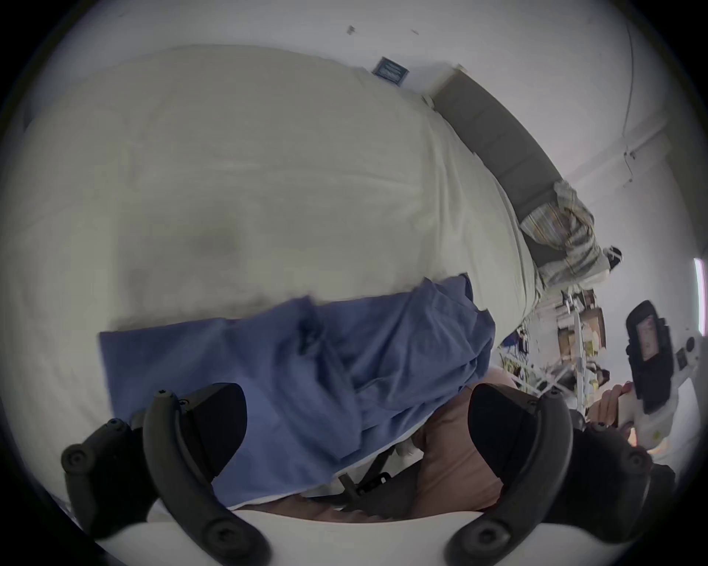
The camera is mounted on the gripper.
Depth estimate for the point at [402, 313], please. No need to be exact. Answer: 24 centimetres
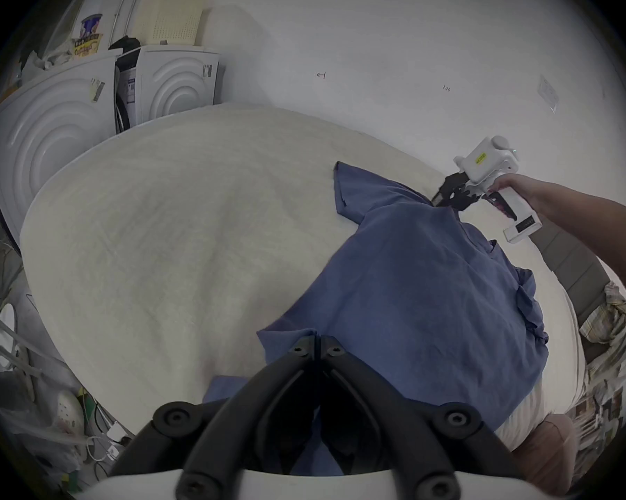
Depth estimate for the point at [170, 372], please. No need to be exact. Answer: 10 centimetres
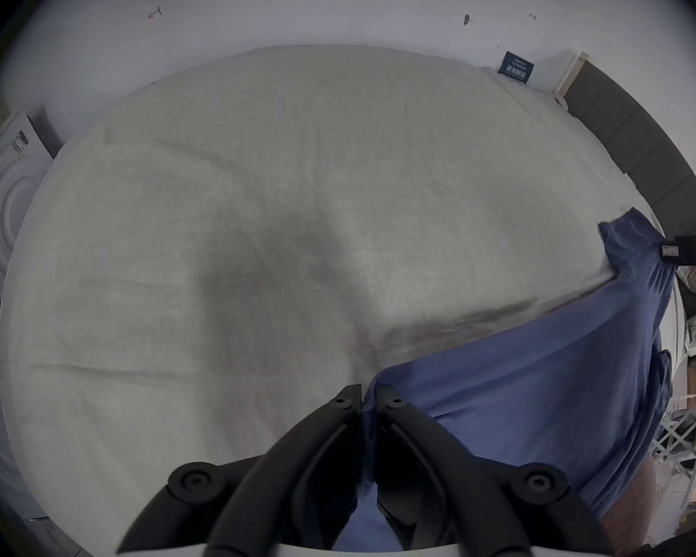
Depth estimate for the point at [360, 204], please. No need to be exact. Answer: 19 centimetres
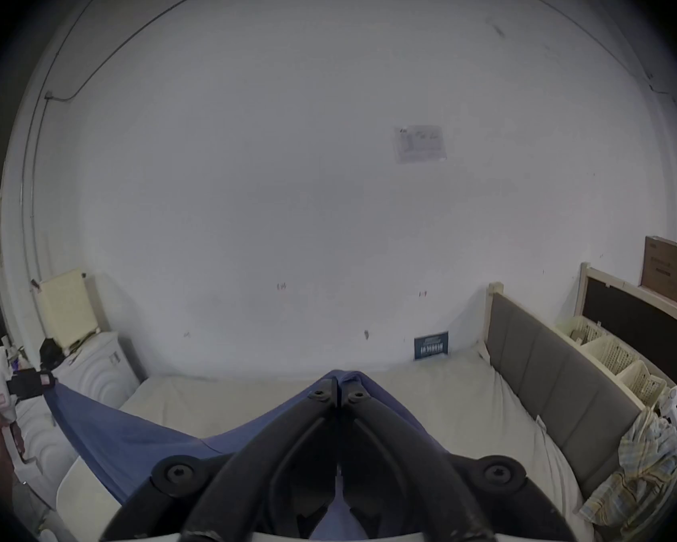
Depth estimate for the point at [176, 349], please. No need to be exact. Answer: 111 centimetres
